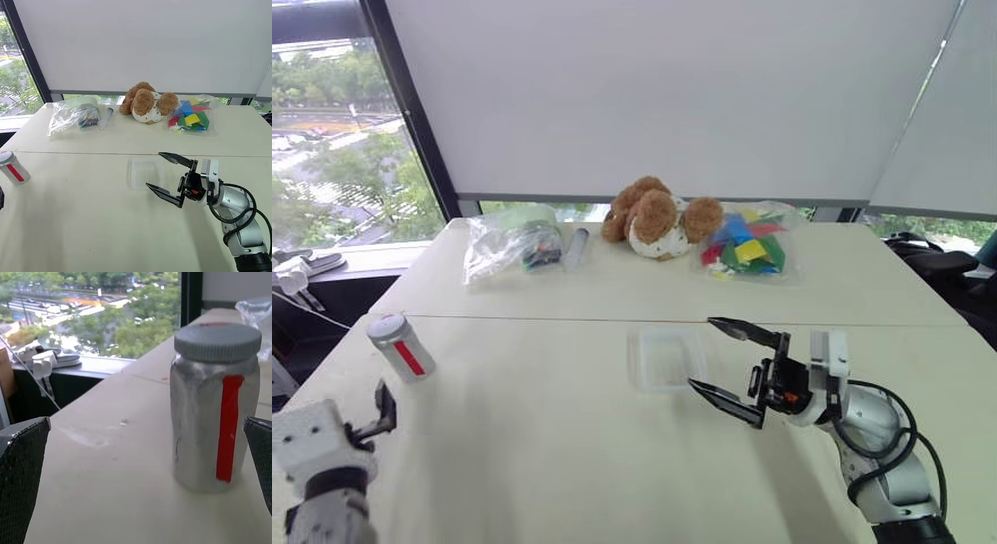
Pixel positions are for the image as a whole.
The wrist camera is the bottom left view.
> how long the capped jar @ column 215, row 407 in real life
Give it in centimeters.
Maybe 10.6 cm.
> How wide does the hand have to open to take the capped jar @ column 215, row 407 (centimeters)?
4.9 cm or so.
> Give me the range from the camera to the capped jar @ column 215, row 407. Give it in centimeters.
It's roughly 15.5 cm from the lens.
